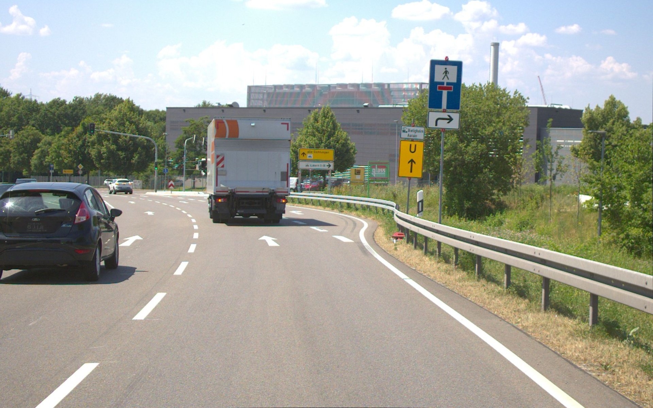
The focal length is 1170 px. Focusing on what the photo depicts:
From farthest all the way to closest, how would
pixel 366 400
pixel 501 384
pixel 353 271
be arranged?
pixel 353 271 > pixel 501 384 > pixel 366 400

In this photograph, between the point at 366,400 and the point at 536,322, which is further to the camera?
the point at 536,322

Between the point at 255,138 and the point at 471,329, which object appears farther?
the point at 255,138

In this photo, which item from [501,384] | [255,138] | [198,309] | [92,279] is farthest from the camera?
[255,138]

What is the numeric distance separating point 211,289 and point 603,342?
6.52 meters

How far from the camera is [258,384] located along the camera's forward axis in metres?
8.72

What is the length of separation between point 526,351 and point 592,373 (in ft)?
3.59

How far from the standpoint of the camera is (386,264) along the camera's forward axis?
68.8ft

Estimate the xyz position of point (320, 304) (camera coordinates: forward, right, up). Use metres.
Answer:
(14.24, -0.05, -1.27)

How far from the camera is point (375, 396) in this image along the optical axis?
829 centimetres

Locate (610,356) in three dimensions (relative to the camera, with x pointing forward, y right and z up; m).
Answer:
(10.07, 2.48, -1.34)

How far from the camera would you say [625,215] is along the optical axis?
4307 cm

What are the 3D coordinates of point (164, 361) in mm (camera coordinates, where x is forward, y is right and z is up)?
(9757, -1342, -1345)

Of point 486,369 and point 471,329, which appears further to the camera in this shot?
point 471,329

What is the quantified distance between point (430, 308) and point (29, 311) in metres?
4.71

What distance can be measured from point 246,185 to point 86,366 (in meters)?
28.5

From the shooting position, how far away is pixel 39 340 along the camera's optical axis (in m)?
11.2

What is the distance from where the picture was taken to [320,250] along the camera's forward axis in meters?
24.7

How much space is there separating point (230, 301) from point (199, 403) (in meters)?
6.66

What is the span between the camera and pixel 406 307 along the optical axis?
45.9 ft

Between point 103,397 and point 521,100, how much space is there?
57.9m

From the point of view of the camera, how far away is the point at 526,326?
1222 centimetres

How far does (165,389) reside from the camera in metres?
8.52
